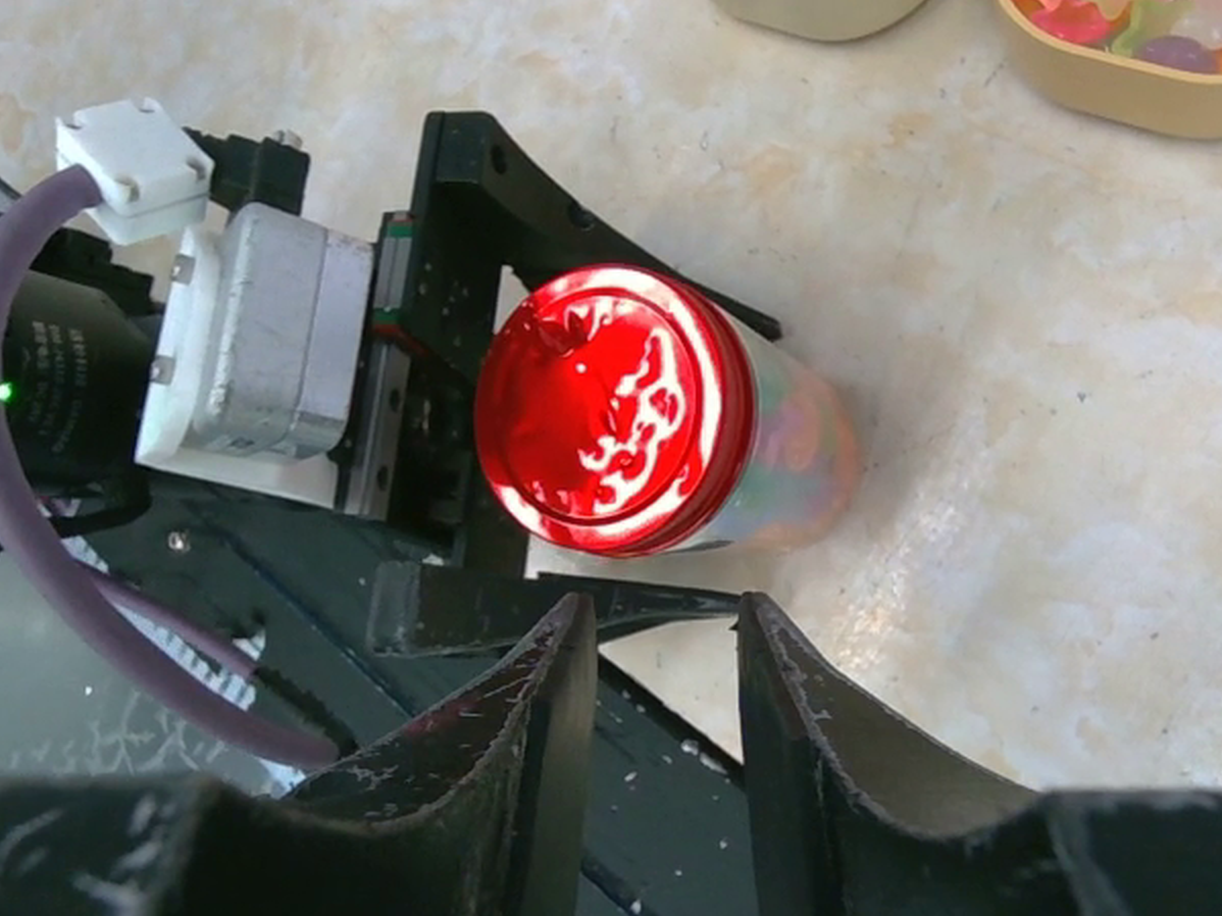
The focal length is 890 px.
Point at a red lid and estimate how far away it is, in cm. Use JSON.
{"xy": [615, 402], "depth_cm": 18.5}
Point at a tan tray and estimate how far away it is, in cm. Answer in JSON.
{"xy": [1178, 103], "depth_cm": 23.0}
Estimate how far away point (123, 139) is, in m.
0.154
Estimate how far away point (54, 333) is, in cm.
19.9
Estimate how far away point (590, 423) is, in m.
0.187
